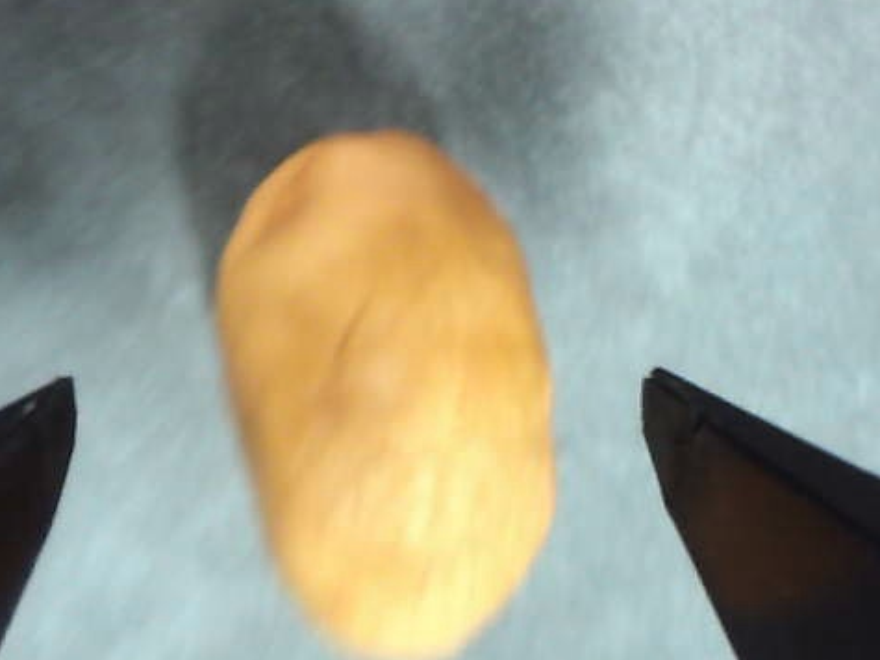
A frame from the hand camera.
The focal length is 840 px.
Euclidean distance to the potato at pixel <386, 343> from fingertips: 0.5 in
